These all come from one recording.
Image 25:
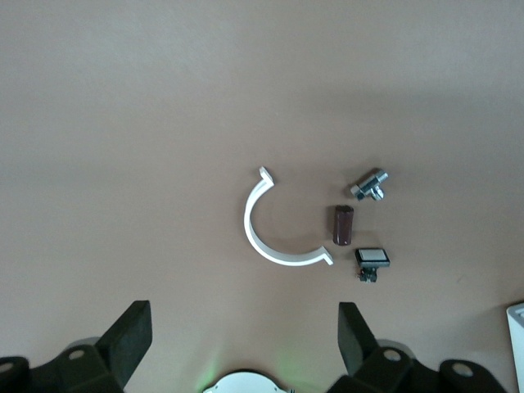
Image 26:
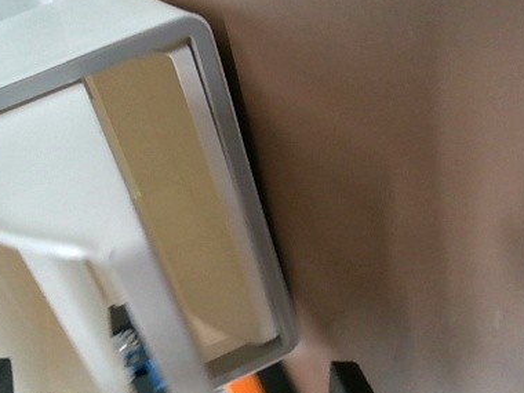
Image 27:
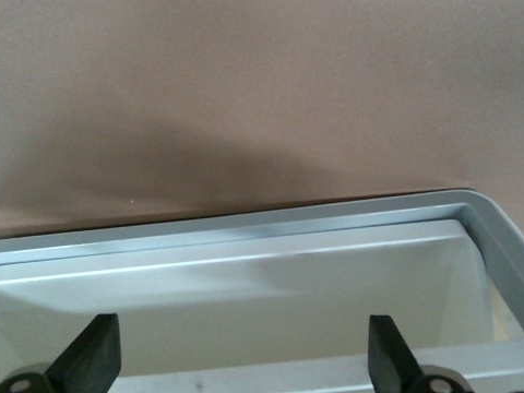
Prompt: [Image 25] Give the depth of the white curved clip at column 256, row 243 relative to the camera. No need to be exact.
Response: Close to 52 cm.

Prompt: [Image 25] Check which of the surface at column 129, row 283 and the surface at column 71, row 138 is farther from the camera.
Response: The surface at column 129, row 283 is deeper.

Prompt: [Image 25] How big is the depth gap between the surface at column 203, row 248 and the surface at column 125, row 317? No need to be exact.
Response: I'd say 42 cm.

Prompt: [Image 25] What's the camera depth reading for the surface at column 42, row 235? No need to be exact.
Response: It's roughly 54 cm from the lens.

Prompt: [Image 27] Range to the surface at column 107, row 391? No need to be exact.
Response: 15 cm, roughly.

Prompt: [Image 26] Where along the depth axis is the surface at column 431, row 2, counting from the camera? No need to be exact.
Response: I'd estimate 13 cm.

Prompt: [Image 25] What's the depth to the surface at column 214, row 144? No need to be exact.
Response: Close to 48 cm.

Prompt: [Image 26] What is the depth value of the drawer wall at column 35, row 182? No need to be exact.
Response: Roughly 20 cm from the viewpoint.

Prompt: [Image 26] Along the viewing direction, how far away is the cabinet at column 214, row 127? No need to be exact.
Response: I'd say 34 cm.

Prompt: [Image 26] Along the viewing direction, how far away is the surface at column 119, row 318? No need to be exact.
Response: It's 25 cm away.

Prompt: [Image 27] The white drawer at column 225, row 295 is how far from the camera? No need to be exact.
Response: Depth: 21 cm.

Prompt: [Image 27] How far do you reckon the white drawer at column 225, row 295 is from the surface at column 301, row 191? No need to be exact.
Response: Estimated: 6 cm.

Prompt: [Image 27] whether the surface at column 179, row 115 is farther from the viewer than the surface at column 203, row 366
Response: No

